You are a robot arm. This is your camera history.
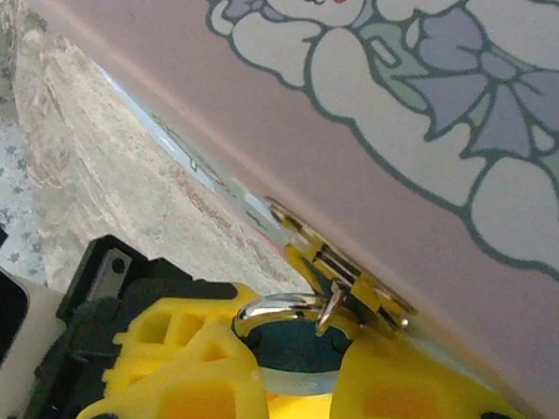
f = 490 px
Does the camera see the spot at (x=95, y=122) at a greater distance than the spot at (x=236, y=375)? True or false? True
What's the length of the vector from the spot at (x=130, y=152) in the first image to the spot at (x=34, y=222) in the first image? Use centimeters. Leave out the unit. 34.1
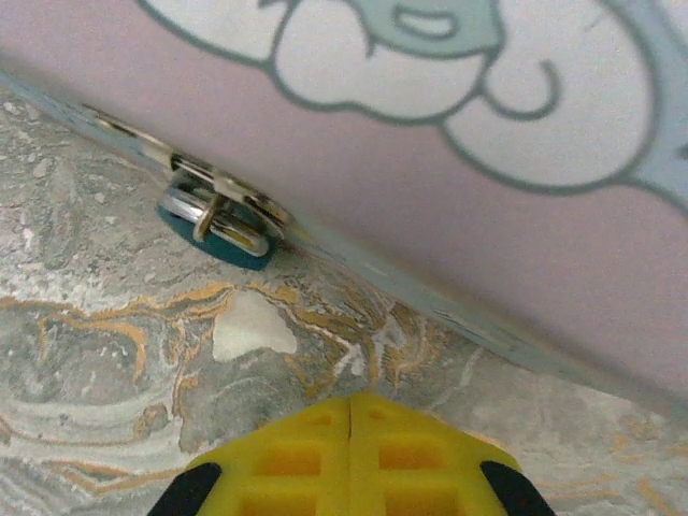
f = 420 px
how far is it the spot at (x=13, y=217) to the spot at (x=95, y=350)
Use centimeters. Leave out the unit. 4.3
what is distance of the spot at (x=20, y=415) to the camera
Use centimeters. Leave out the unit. 10.4
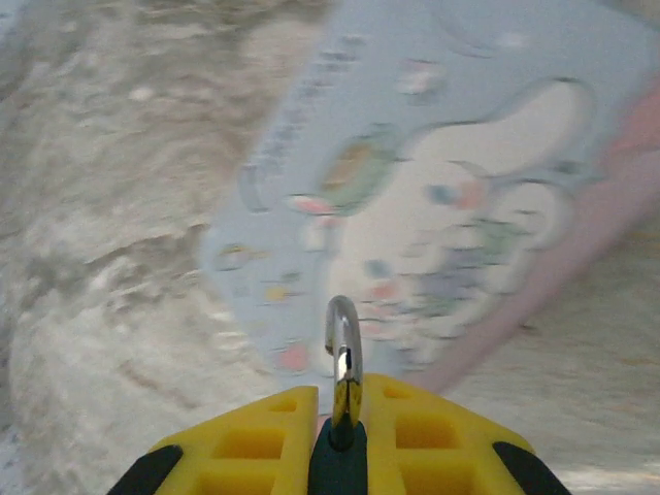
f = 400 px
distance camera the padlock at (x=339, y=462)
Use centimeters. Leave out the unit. 6.1
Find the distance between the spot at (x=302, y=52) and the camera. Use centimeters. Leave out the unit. 25.9
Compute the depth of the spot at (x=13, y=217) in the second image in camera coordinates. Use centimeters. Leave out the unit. 11.1
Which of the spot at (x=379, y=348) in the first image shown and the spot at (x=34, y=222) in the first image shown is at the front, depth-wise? spot at (x=379, y=348) in the first image shown
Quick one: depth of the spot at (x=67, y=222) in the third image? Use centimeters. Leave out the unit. 45.8
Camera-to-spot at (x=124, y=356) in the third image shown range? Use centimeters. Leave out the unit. 39.1
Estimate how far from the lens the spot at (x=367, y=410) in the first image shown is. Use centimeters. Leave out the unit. 6.6
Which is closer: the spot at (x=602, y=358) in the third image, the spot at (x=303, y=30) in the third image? spot at (x=602, y=358) in the third image
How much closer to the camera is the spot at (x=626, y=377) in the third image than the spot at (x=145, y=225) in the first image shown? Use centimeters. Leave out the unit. 23.7
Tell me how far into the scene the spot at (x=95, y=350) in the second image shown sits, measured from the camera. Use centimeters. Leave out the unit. 10.6
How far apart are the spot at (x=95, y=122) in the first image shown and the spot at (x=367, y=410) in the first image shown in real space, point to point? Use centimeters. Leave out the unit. 40.5
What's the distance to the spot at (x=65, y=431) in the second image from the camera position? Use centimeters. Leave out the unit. 10.4
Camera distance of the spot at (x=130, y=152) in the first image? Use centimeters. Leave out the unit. 39.0
